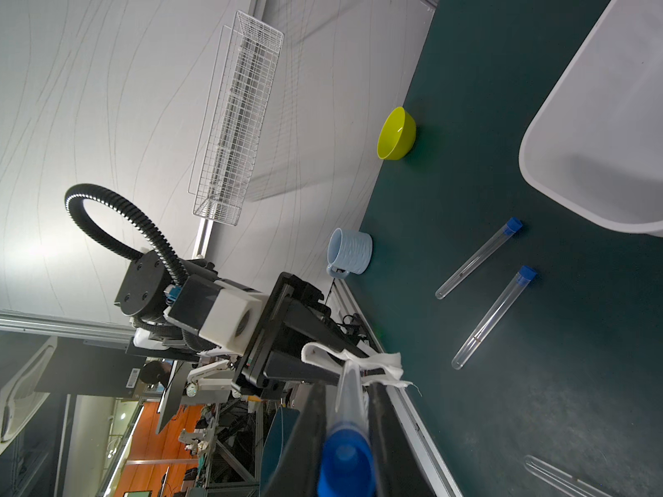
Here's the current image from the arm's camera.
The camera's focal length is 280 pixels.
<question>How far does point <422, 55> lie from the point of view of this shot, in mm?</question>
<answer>693 millimetres</answer>
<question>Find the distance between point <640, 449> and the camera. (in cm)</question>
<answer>20.5 centimetres</answer>
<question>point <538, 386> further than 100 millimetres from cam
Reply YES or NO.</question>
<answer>YES</answer>
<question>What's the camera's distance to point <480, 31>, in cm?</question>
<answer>49.8 centimetres</answer>
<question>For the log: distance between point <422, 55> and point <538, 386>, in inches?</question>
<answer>28.4 inches</answer>
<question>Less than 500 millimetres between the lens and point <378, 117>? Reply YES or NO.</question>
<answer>NO</answer>
